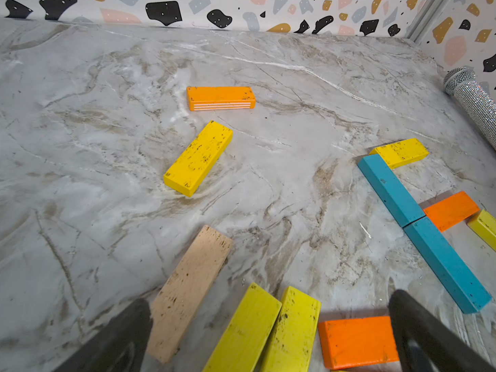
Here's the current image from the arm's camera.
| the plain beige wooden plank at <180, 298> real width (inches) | 1.2 |
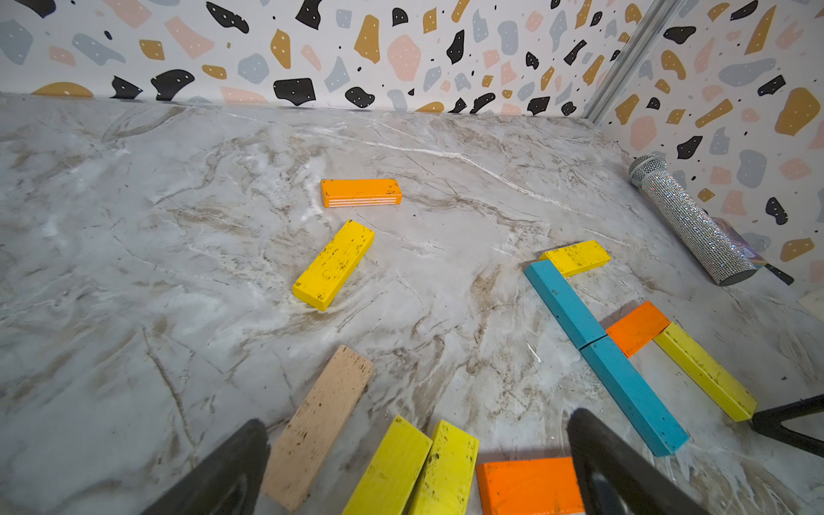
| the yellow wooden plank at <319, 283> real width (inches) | 1.3 |
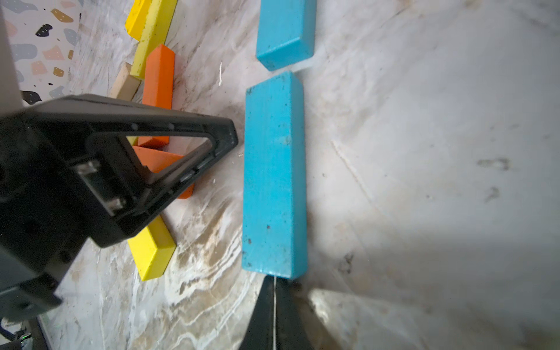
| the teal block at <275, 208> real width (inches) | 1.2 |
